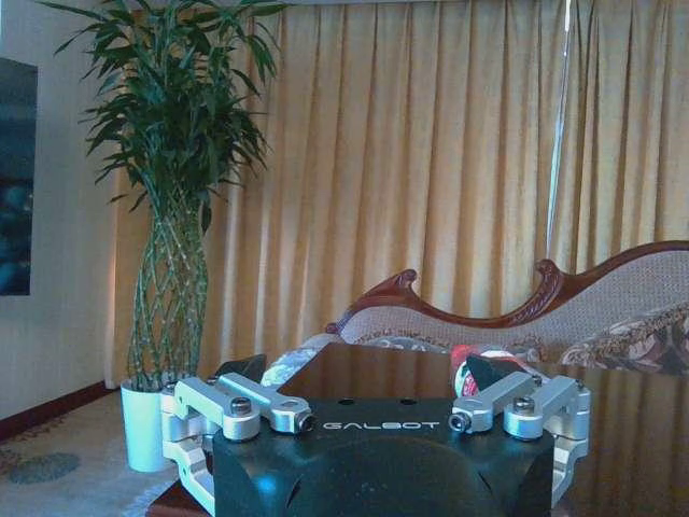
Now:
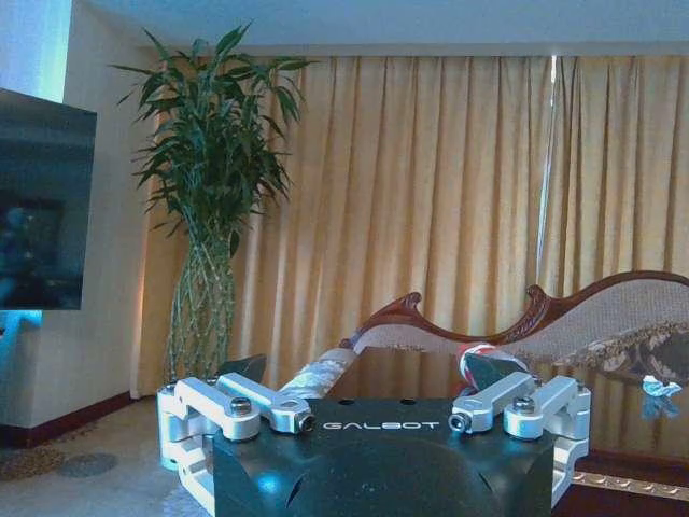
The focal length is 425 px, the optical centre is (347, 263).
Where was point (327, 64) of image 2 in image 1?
[310, 12]
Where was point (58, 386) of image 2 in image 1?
[16, 379]
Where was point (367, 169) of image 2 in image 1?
[357, 133]
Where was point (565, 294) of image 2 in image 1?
[579, 270]
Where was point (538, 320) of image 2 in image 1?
[550, 299]
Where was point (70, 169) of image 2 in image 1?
[8, 133]
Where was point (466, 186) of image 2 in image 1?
[468, 150]
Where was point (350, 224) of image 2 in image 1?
[338, 195]
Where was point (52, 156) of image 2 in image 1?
out of view
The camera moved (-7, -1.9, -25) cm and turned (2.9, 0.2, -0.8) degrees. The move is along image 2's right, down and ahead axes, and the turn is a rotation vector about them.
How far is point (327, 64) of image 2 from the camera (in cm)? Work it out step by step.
In image 1: (310, 12)
Lens distortion: small
With the camera's turn undone = (310, 12) rotated by (-2.9, -0.2, 0.8) degrees = (313, 40)
Parallax in y = 40 − 64 = -24 px
Pixels from centre = 40 − 263 = -223 px
Depth = (focal length × move down − pixels from centre × move ahead) / parallax = (425 × (-1.9) − (-223) × (-25)) / (-24) = (-807.5 − 5575) / (-24) = -6382.5 / (-24) = 265.9 cm
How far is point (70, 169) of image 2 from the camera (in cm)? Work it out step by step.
In image 1: (8, 133)
Lens distortion: small
With the camera's turn undone = (8, 133) rotated by (-2.9, -0.2, 0.8) degrees = (12, 151)
Parallax in x = 12 − 70 = -58 px
Pixels from centre = 12 − 347 = -335 px
Depth = (focal length × move right − pixels from centre × move ahead) / parallax = (425 × (-7) − (-335) × (-25)) / (-58) = (-2975 − 8375) / (-58) = -11350 / (-58) = 195.7 cm
